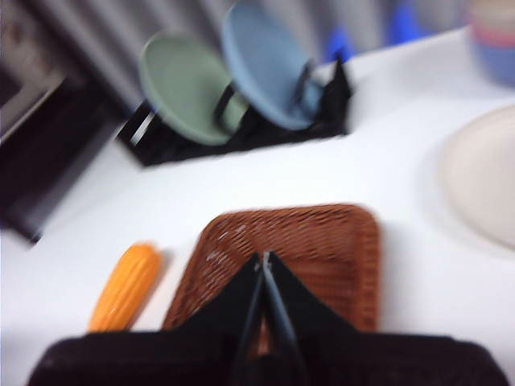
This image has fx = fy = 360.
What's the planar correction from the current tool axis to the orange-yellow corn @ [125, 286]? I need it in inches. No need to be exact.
left 6 inches and down 7 inches
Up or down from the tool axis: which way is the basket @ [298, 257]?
down
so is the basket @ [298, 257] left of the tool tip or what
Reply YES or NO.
NO
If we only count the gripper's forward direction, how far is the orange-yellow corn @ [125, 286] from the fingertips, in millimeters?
approximately 258 millimeters
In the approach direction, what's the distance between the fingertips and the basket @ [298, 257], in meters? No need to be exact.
approximately 0.24 meters
